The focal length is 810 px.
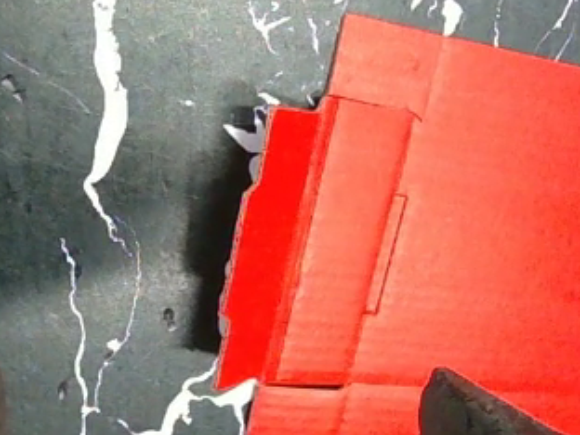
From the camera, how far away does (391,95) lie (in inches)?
8.59

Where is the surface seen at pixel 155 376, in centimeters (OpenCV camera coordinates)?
(-3.7, 4.3, 21.4)

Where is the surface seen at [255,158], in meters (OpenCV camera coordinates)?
(-0.009, -0.015, 0.208)

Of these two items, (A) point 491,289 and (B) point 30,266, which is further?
(A) point 491,289

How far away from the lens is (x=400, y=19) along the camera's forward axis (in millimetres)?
214

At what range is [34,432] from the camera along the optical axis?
0.205 metres

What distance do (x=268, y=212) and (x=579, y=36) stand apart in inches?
4.05

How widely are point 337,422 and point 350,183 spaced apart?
2.87 inches

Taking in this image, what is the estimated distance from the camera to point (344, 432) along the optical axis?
0.790 feet

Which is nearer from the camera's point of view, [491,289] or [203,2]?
[203,2]

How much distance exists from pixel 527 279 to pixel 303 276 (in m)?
0.074

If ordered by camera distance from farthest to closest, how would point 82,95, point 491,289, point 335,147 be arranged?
point 491,289
point 335,147
point 82,95

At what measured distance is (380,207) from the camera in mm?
226

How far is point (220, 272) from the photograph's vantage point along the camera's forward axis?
0.213 meters

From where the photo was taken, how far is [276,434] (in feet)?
0.762

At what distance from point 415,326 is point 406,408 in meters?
0.027

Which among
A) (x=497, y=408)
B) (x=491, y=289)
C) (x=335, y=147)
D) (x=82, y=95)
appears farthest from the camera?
(x=491, y=289)

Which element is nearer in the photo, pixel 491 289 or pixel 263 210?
pixel 263 210

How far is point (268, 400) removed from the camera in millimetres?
228

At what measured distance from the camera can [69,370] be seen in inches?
8.04

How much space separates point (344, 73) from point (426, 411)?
0.100 m

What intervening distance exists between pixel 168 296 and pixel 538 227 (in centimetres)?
11.4

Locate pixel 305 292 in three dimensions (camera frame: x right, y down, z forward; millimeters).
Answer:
(4, 21, 223)
